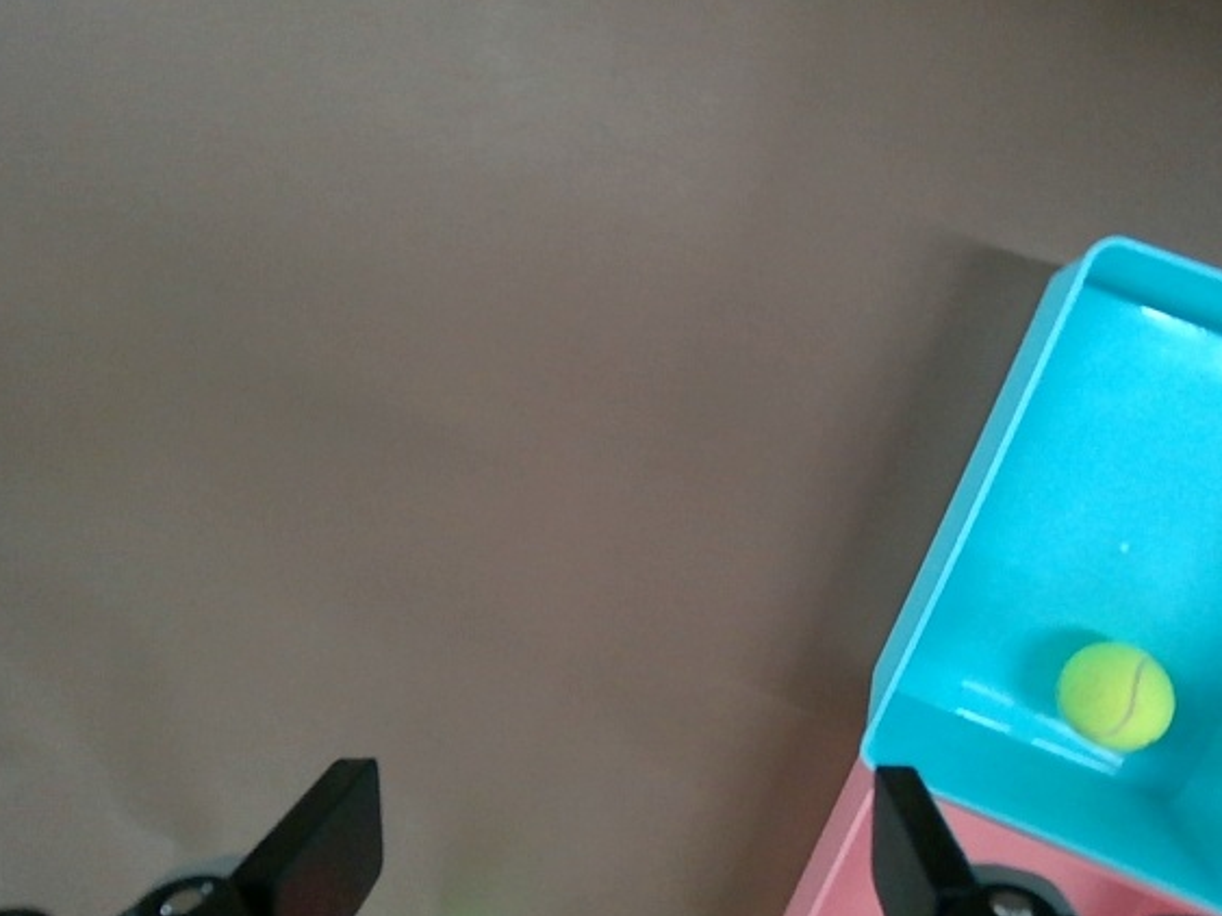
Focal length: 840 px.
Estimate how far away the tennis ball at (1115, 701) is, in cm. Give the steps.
True size ~ 6.3 cm
Opposite edges: (1115, 643), (1115, 749)
Apparent size = 749 - 643 = 106 px
Distance = focal length * true size / apparent size = 840 * 6.3 / 106 = 49.9 cm
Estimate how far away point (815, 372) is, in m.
0.545
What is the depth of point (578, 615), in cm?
60.7
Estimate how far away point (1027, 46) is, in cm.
48.6
